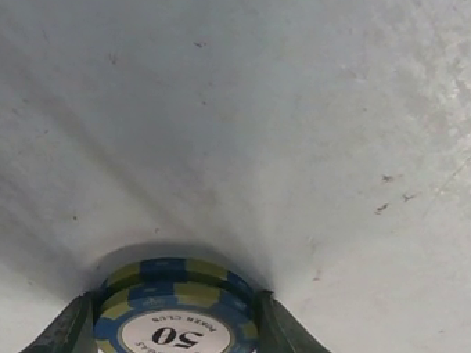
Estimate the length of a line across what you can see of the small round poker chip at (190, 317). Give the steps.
True size ≈ 3.5 cm
Edges: (99, 317), (252, 317)
Apparent size = 252 − 99 = 153 px
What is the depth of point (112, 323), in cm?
13.9
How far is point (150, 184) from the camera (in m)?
0.116
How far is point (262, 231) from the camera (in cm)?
12.6
